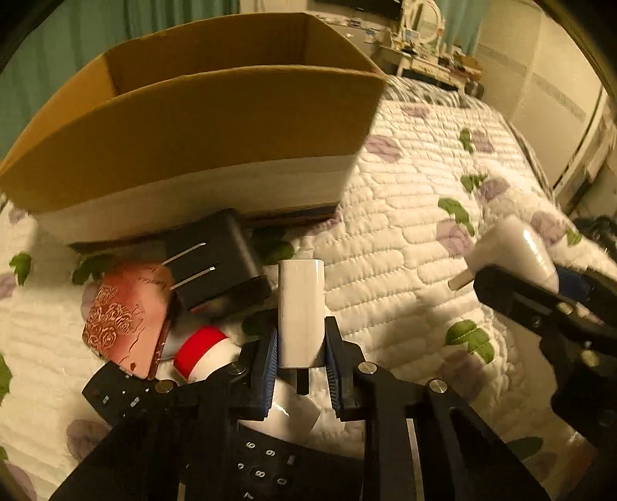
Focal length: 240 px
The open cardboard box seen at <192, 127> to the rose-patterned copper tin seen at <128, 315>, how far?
10.4 cm or so.
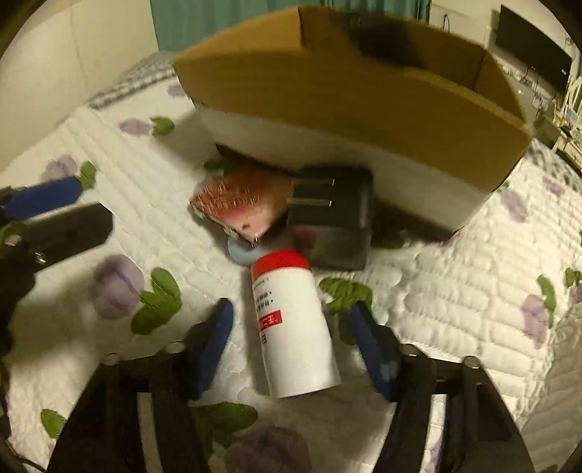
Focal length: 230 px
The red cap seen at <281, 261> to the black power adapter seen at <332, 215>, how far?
3.8 cm or so.
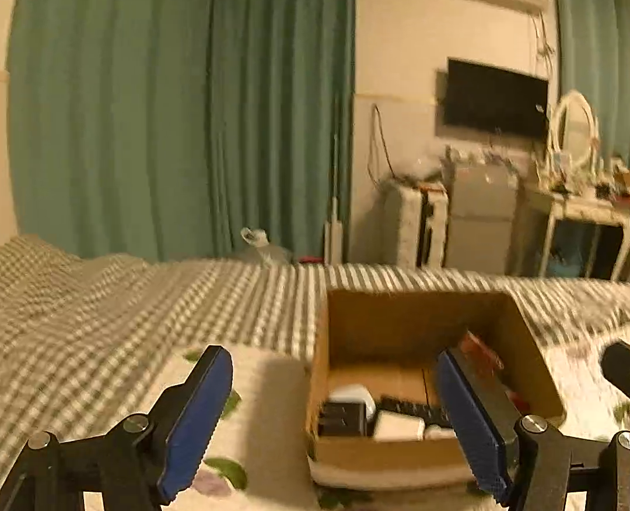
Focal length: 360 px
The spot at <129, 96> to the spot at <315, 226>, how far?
145.7 cm or so.
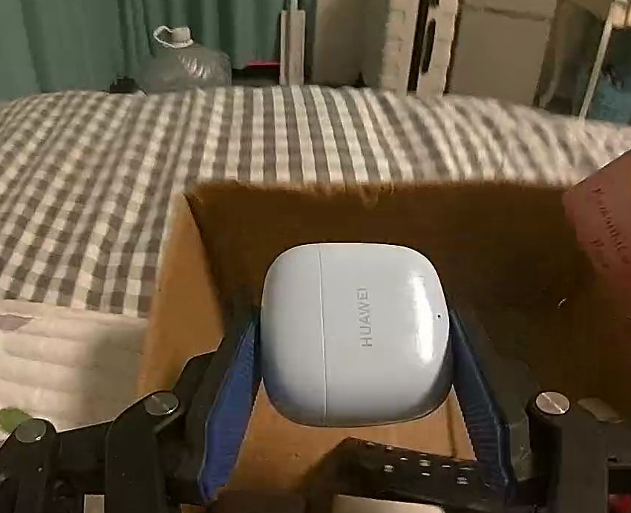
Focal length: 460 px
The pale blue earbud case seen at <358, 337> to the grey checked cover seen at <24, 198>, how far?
30.5 cm or so.
